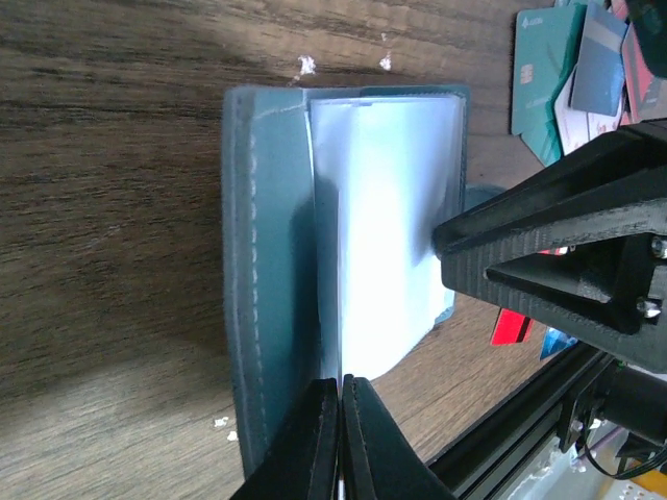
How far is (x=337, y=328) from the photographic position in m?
0.111

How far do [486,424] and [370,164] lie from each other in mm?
246

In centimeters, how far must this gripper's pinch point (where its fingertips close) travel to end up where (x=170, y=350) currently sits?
4.9

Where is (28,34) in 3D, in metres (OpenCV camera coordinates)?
(-0.058, -0.041, 0.075)

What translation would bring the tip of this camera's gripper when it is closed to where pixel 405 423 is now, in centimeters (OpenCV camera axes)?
(3.3, 5.0, 10.8)

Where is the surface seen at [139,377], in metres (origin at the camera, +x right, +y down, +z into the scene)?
(-0.052, 0.032, 0.106)

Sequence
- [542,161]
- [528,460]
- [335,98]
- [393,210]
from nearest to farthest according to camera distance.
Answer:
[335,98] < [393,210] < [542,161] < [528,460]

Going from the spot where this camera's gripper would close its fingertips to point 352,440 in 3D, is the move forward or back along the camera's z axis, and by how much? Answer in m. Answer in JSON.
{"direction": "back", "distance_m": 0.030}

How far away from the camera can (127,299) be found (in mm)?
99

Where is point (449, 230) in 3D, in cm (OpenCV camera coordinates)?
(4.4, -0.9, 16.0)

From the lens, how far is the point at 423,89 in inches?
5.80

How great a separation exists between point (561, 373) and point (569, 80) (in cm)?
26.6

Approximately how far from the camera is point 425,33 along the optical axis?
0.473ft

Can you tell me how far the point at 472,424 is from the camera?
26.3 cm

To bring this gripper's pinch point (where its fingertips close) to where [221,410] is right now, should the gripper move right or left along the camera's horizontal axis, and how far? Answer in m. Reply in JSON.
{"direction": "left", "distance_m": 0.037}

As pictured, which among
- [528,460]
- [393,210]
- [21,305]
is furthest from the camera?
[528,460]

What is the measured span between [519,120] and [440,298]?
0.099 metres

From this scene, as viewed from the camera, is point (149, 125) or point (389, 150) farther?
point (389, 150)

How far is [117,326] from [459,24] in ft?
0.511

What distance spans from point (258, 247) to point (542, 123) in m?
0.194

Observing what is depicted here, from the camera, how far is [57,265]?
8.7 cm

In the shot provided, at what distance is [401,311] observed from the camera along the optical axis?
155 mm

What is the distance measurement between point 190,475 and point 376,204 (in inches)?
4.01

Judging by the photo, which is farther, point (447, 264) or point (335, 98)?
point (447, 264)

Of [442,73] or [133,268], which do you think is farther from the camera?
[442,73]

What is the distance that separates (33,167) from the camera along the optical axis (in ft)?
0.264

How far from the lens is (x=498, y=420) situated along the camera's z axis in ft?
1.006
